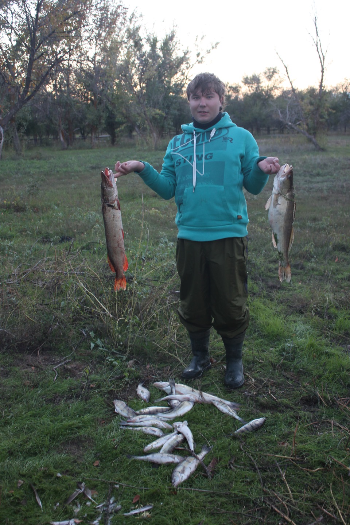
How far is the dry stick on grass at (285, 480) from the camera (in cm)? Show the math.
Endpoints: (275, 459), (293, 501)
Physical size ≈ 28.9 cm
Apparent size = √((293 - 275)² + (501 - 459)²) = 46 px
Focal length ≈ 400 px
Distance = focal length × physical size / apparent size = 400 × 28.9 / 46 = 251.3 cm
